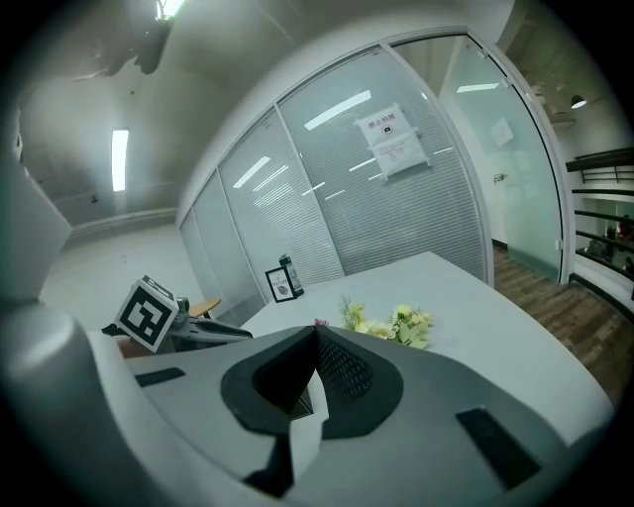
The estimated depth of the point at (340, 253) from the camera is 1.185 meters.
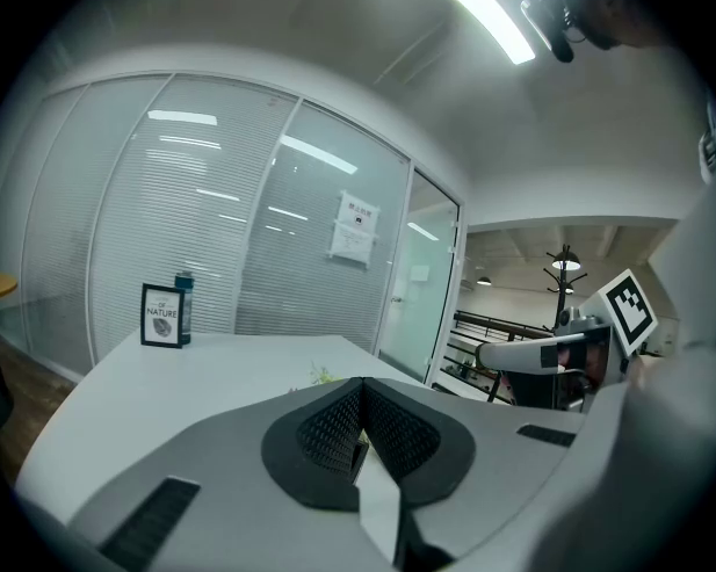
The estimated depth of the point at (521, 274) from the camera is 3.812 meters.
